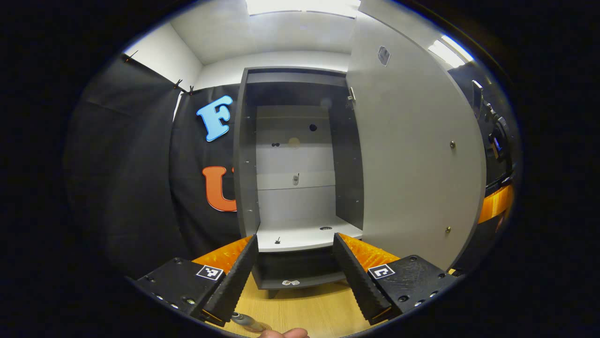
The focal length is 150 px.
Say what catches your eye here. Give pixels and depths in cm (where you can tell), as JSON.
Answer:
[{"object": "tall grey cabinet", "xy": [300, 155], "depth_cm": 66.5}, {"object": "white bottom shelf", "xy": [304, 237], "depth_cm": 43.1}, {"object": "light wooden table", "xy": [300, 310]}, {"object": "dark cap", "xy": [248, 322]}]

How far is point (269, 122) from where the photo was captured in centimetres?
65.8

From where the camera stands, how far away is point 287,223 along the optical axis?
587 millimetres

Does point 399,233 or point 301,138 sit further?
point 301,138

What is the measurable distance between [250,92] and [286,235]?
1.868ft

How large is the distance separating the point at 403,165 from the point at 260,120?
61.4 centimetres

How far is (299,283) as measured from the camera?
369 mm

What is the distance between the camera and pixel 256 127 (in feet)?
2.117

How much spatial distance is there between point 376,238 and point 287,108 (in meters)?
0.711

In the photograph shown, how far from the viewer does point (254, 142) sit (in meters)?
0.588

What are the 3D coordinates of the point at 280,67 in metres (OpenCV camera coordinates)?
(-0.062, -0.388, 0.386)

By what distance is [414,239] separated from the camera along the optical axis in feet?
0.674

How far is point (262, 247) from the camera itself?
13.85 inches

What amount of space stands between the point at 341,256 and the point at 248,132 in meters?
0.452

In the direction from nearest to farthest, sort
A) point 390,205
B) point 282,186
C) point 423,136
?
point 423,136
point 390,205
point 282,186

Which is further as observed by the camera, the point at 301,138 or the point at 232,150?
the point at 232,150

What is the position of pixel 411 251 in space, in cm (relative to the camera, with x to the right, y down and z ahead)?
(23.6, 19.3, 20.1)

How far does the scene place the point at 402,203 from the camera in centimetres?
25.9
